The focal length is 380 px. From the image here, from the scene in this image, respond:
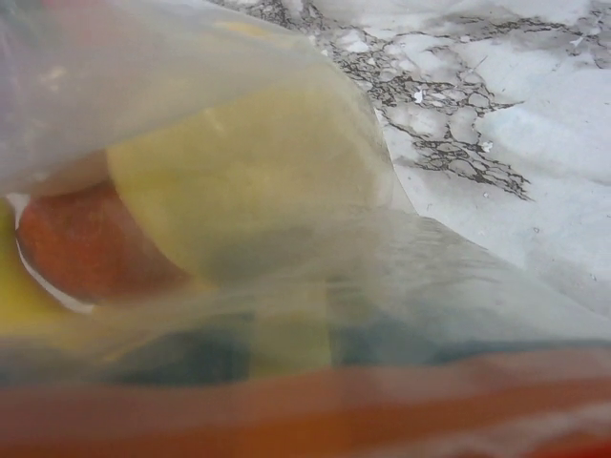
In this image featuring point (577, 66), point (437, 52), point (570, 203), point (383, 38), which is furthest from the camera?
point (383, 38)

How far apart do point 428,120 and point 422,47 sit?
2.29 inches

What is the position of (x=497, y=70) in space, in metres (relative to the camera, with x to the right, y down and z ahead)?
(0.112, -0.094, 0.218)

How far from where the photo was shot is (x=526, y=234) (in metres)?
0.18

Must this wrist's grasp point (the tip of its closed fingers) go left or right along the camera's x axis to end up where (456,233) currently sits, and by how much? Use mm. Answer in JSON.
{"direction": "right", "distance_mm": 85}

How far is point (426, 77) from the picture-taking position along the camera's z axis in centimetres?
23.7

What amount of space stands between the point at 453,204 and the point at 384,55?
0.12 m

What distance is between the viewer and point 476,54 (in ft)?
0.74

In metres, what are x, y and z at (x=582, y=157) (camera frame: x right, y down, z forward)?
(0.136, -0.036, 0.183)

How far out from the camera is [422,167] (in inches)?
8.56

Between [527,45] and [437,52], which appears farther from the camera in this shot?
[437,52]

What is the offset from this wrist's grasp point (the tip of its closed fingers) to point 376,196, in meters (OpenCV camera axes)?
(0.046, -0.038, 0.065)

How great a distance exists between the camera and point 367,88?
9.96 inches

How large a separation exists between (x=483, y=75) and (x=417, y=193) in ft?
0.27

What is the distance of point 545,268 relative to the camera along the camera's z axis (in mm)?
174

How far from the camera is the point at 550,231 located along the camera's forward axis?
0.18 m

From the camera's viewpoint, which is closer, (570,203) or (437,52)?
(570,203)

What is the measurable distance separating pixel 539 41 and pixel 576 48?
0.062 ft

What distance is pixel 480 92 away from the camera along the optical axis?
0.22m

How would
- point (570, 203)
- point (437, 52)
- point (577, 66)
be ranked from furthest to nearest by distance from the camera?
point (437, 52) → point (577, 66) → point (570, 203)

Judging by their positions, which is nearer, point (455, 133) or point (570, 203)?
point (570, 203)

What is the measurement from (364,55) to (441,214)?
0.440 feet

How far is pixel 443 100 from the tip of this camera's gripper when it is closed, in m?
0.15

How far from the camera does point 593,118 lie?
18.7 centimetres

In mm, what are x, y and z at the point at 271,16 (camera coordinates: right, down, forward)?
(-31, -186, 323)

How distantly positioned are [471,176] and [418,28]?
11.9cm
